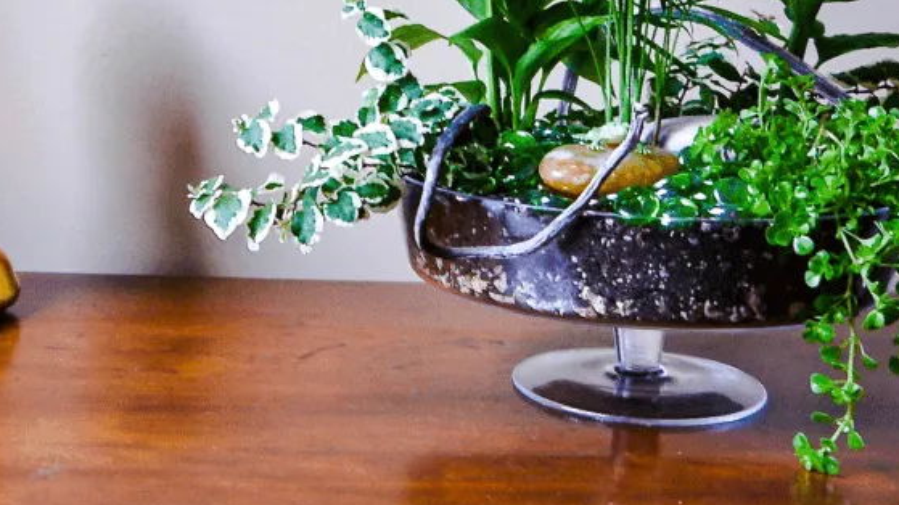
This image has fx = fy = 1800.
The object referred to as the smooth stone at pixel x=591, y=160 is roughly 3.3 in long.
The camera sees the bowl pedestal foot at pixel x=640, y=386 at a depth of 45.5 in.
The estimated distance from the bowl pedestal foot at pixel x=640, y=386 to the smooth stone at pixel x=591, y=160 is 7.0 in.
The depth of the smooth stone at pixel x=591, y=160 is 42.1 in.
